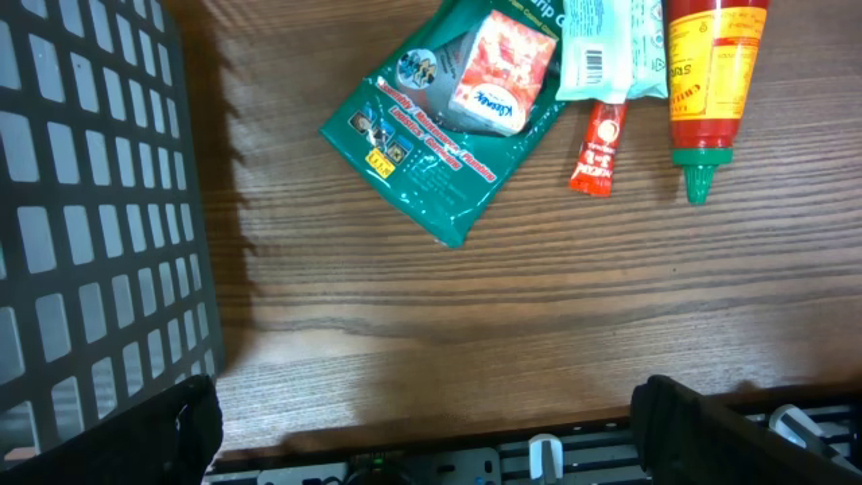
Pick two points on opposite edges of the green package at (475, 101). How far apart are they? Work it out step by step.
Physical size ≈ 12.5 cm
Edges: (402, 45), (533, 145)
Size in pixels = √((533 - 402)² + (145 - 45)²) = 165 px
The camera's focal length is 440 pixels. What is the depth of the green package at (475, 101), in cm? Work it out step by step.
Depth = focal length · physical size / size in pixels = 440 · 12.5 / 165 = 33.3 cm
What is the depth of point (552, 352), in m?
0.373
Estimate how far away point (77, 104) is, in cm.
20.1
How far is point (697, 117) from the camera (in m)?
0.314
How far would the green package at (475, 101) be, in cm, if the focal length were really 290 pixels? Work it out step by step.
Depth = focal length · physical size / size in pixels = 290 · 12.5 / 165 = 22.0 cm
